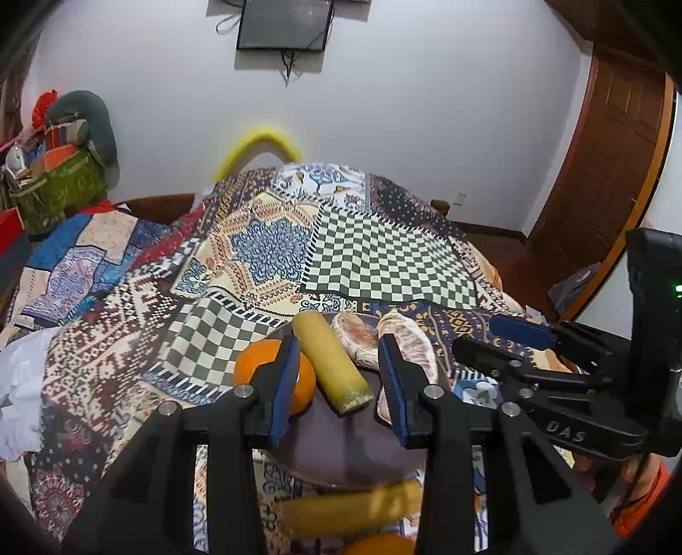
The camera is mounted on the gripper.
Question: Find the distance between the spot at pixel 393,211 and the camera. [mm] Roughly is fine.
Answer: The spot at pixel 393,211 sits about 512 millimeters away.

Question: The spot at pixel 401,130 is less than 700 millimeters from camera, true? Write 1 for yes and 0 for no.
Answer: 0

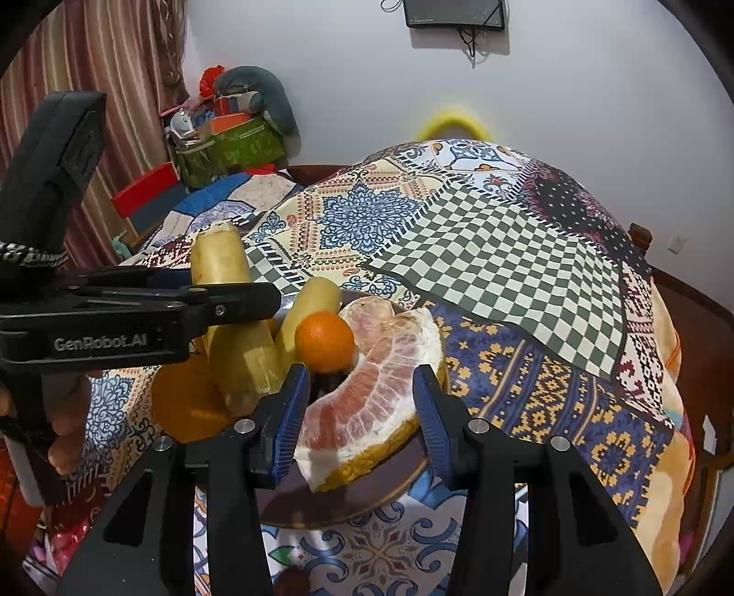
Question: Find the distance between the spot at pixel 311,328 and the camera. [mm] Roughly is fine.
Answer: The spot at pixel 311,328 sits about 160 millimeters away.

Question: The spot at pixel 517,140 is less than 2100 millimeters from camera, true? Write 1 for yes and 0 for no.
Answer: 1

